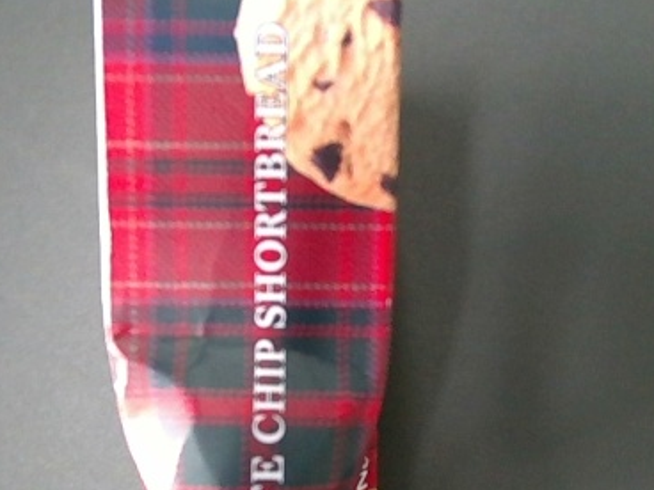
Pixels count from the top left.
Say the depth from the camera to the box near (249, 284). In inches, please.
Close to 3.6 inches.
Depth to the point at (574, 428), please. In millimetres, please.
It's roughly 176 millimetres from the lens.
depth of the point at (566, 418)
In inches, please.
Somewhere near 7.0 inches.
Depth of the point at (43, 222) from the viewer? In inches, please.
It's 6.8 inches away.
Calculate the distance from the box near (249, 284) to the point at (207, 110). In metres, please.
That's roughly 0.023 metres.
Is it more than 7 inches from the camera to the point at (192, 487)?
No
